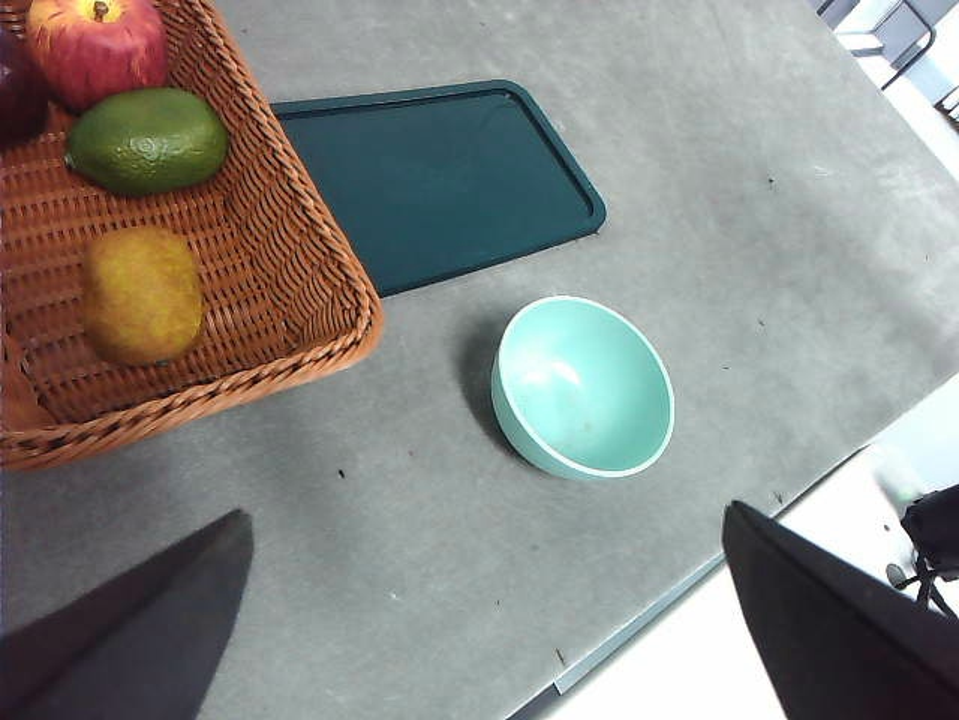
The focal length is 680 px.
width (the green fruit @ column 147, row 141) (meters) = 0.056
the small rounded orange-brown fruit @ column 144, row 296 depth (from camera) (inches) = 12.7
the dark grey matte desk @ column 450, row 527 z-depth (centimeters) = 38.9
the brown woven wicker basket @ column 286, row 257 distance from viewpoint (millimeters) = 390
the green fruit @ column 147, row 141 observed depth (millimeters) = 363
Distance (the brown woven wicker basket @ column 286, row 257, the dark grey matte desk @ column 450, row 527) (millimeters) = 181
